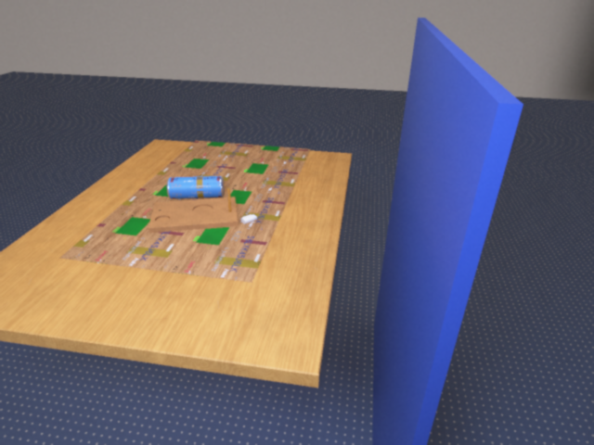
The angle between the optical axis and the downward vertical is 60 degrees.
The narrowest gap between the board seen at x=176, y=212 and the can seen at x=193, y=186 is 10 millimetres.
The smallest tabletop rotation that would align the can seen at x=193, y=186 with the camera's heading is 84 degrees.
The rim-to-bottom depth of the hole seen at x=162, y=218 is 5 millimetres.
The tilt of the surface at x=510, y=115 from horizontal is 90 degrees.
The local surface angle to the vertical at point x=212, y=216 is 87 degrees.
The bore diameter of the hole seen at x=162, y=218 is 32 millimetres.
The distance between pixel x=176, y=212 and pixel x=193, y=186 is 89 millimetres.
